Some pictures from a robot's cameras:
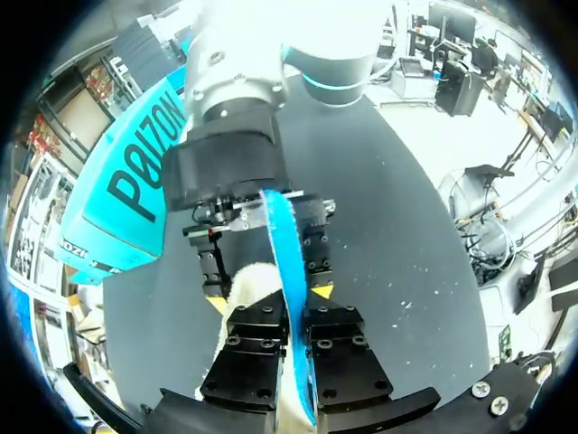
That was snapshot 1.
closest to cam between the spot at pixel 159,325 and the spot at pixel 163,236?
the spot at pixel 159,325
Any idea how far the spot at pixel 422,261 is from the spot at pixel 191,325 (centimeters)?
27.9 cm
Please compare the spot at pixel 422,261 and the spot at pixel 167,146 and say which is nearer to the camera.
the spot at pixel 422,261
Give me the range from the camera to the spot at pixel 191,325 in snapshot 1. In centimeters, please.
18.5 cm
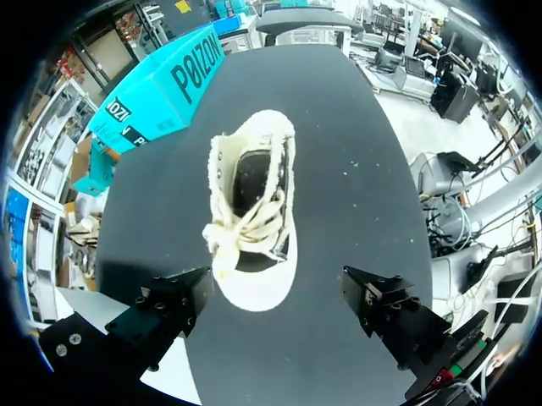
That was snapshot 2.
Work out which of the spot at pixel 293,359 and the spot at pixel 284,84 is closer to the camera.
the spot at pixel 293,359
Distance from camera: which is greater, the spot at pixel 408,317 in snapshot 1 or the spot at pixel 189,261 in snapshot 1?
the spot at pixel 189,261 in snapshot 1
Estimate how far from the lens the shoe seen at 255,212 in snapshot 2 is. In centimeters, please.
14.8 cm
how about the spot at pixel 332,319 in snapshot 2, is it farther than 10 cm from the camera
yes
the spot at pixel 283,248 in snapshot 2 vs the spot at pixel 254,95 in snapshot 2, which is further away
the spot at pixel 254,95 in snapshot 2
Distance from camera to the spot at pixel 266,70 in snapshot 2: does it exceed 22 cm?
yes
